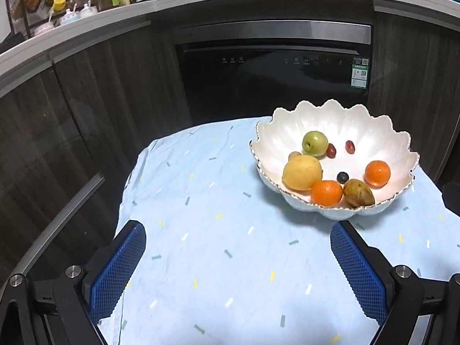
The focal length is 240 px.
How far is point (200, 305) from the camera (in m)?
0.239
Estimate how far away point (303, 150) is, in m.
0.416
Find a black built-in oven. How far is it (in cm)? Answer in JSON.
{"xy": [272, 76], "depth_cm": 64.3}
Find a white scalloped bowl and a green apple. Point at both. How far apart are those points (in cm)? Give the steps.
White scalloped bowl: at (387, 141), depth ≈ 37.9 cm
Green apple: at (315, 143), depth ≈ 39.6 cm
Offset in the image plane ≈ 14.6 cm
Depth offset = 39.6 - 37.9 = 1.7 cm
Straight-line distance = √(offset in the image plane² + depth offset²) = √(14.6² + 1.7²) = 14.7 cm
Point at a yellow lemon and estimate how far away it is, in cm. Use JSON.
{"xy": [301, 173], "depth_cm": 33.1}
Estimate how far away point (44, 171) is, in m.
0.400
